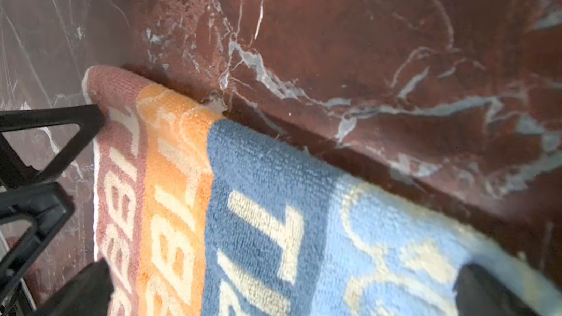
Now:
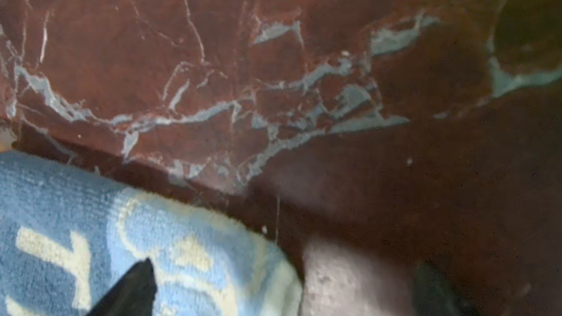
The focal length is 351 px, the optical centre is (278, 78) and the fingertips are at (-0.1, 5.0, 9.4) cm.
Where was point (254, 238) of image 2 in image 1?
[517, 265]
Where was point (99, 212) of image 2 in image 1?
[321, 194]
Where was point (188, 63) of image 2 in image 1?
[430, 48]
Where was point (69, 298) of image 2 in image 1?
[274, 267]
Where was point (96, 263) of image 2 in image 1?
[309, 242]
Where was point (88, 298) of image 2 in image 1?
[294, 272]
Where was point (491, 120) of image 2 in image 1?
out of view
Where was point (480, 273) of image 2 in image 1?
out of view
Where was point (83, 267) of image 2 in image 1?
[293, 242]
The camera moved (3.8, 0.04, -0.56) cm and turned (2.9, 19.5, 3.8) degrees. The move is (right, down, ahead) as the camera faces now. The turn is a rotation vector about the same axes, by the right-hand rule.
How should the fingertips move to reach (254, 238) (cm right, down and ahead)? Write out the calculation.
In image 1: (517, 265)
Lens distortion: small
Without the rotation = (517, 265) rotated by (-2.9, -19.5, -3.8) degrees = (384, 247)
Parallax in x = 384 - 254 = 130 px
Pixels from centre = 384 - 278 = 106 px
Depth = (focal length * move right - pixels from centre * move ahead) / parallax = (351 * 3.8 - 106 * (-0.56)) / 130 = (1333.8 - (-59.36)) / 130 = 1393.16 / 130 = 10.7 cm
Right of the camera ≈ -0.7 cm
Down from the camera ≈ 4.6 cm
Offset = (right, down, depth) - fingertips = (-0.7, 4.6, 10.7) - (-0.1, 5.0, 9.4) = (-0.6, -0.4, 1.3) cm
Between the fingers? maybe
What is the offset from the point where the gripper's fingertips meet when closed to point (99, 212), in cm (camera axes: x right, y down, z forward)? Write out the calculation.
In image 1: (321, 194)
Lens distortion: small
Without the rotation = (321, 194) rotated by (-2.9, -19.5, -3.8) degrees = (208, 217)
Parallax in x = 208 - 99 = 109 px
Pixels from centre = 208 - 278 = -70 px
Depth = (focal length * move right - pixels from centre * move ahead) / parallax = (351 * 3.8 - (-70) * (-0.56)) / 109 = (1333.8 - 39.2) / 109 = 1294.6 / 109 = 11.9 cm
Right of the camera ≈ -6.1 cm
Down from the camera ≈ 4.2 cm
Offset = (right, down, depth) - fingertips = (-6.1, 4.2, 11.9) - (-0.1, 5.0, 9.4) = (-6.0, -0.8, 2.5) cm
Between the fingers? no
